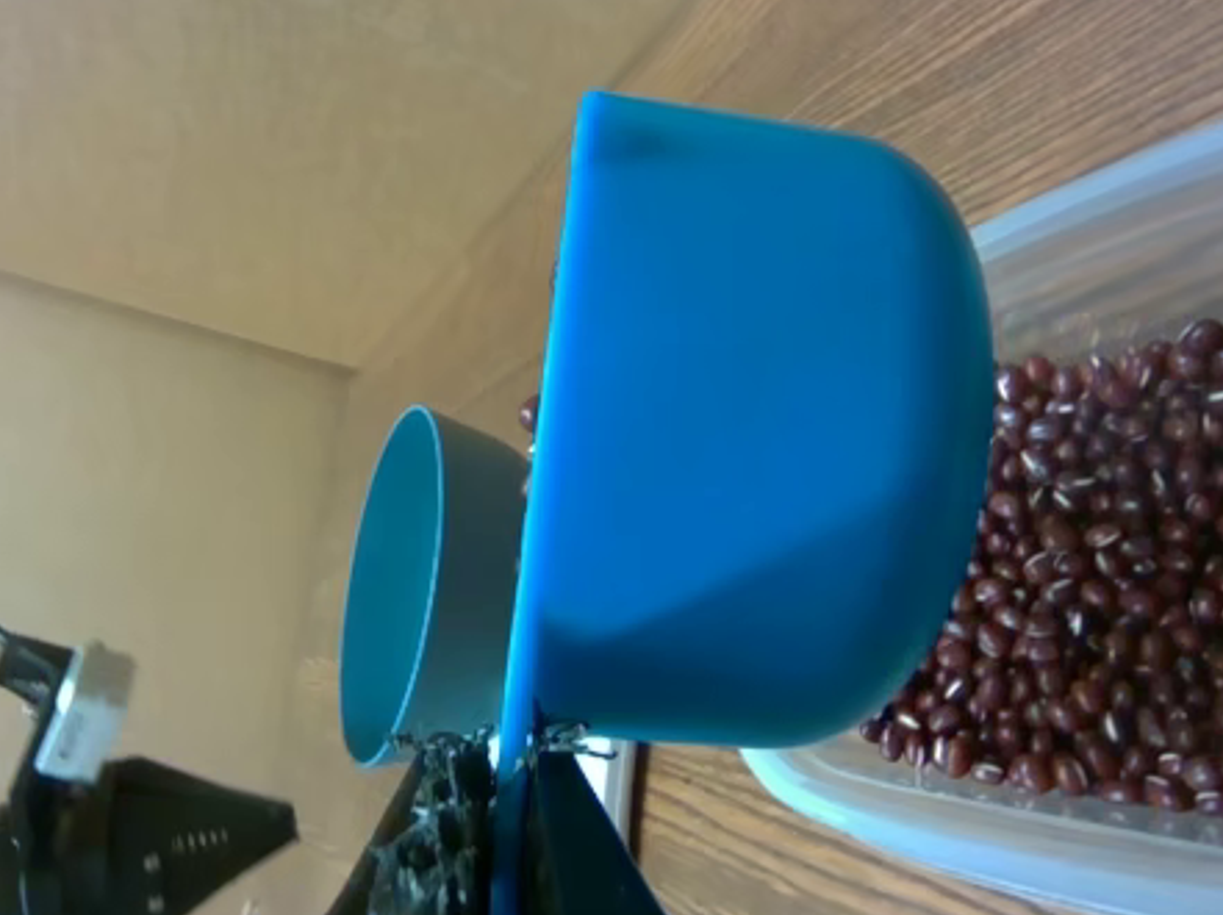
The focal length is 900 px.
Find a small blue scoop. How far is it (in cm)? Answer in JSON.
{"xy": [769, 397], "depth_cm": 9.3}
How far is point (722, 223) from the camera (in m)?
0.096
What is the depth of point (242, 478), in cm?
126.2
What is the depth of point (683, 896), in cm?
33.0
